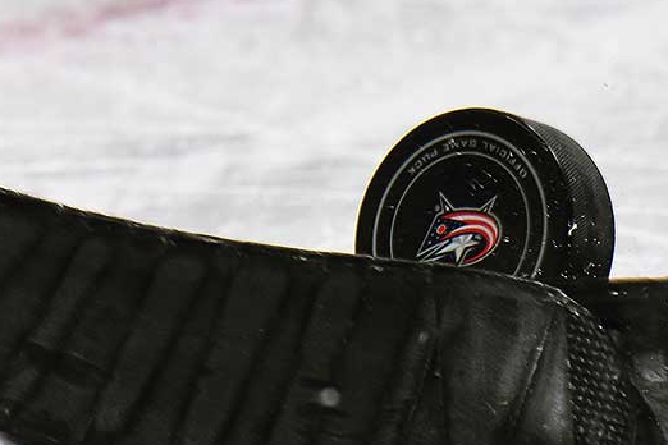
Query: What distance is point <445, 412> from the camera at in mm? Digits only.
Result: 620
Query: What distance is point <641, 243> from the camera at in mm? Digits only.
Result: 989
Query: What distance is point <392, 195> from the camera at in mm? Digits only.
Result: 803
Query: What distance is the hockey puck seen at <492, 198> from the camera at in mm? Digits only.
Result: 781
